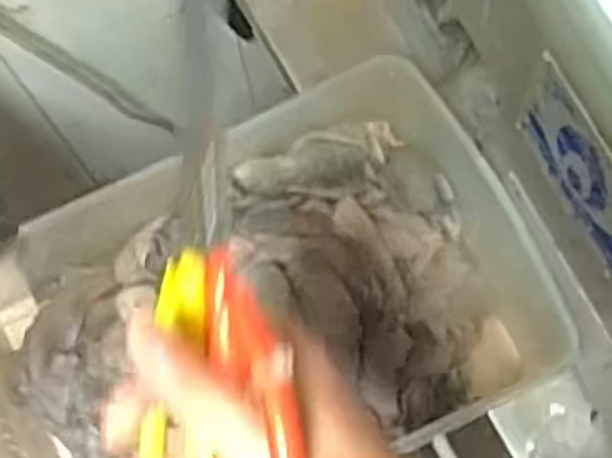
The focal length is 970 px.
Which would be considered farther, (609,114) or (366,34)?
(366,34)

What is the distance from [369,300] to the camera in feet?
1.899

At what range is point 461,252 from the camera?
66.8cm

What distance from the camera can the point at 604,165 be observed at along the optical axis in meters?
0.458

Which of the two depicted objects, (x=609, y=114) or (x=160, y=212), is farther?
(x=160, y=212)

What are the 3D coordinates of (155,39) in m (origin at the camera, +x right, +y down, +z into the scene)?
(-0.153, -0.194, 1.016)

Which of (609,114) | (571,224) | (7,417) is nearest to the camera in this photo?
(609,114)

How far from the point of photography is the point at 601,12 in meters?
0.432

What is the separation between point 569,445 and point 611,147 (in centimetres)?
29.1

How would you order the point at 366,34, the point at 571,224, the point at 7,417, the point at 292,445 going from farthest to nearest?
the point at 366,34 > the point at 7,417 > the point at 571,224 > the point at 292,445

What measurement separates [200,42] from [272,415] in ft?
2.510

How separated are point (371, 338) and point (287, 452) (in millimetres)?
282

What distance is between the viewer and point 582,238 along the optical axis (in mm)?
527

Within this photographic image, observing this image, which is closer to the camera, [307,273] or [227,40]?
[307,273]

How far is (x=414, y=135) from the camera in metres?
0.702

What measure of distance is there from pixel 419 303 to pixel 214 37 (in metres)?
0.483

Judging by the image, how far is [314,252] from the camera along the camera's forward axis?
586 millimetres

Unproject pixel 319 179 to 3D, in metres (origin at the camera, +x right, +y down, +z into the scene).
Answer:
(0.009, -0.034, 0.661)

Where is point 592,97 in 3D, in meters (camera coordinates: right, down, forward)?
(0.131, -0.060, 0.444)

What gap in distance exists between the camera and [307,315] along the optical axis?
561 millimetres

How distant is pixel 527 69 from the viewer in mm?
480

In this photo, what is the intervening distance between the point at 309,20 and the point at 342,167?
15.5 centimetres

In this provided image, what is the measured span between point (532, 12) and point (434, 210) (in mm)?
223
